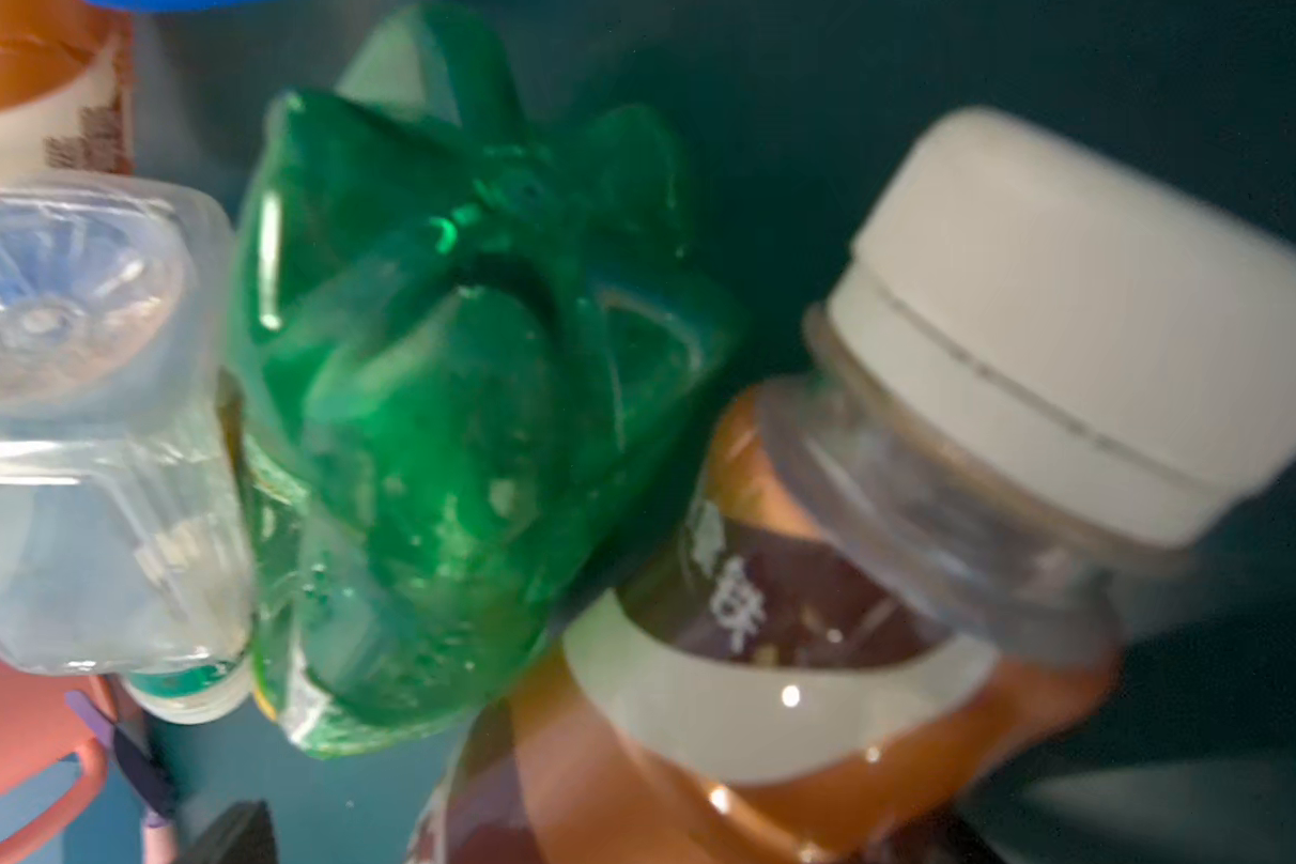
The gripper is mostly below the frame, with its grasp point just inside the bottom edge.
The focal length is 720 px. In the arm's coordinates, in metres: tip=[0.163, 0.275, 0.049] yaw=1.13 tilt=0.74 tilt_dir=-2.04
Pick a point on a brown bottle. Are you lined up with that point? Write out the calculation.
Brown bottle: at (1082, 353)
Going straight down, the gripper lands at: (546, 842)
Offset right in the picture ≈ 0.038 m
Offset up in the picture ≈ 0.070 m
Picture right, in the arm's axes = (cos(yaw), sin(yaw)) = (cos(1.13), sin(1.13)) = (0.427, 0.904)
Picture up, in the arm's axes = (-sin(yaw), cos(yaw)) = (-0.904, 0.427)
Move = offset right × picture right + offset up × picture up = 0.038 × (0.427, 0.904) + 0.070 × (-0.904, 0.427) = (-0.047, 0.064) m
Goal = tip + move = (0.163, 0.275) + (-0.047, 0.064) = (0.116, 0.339) m
Distance to move = √((-0.047)² + 0.064²) = 0.079 m
Lined up (within 0.02 m)? 0.079 ≥ 0.02, so no
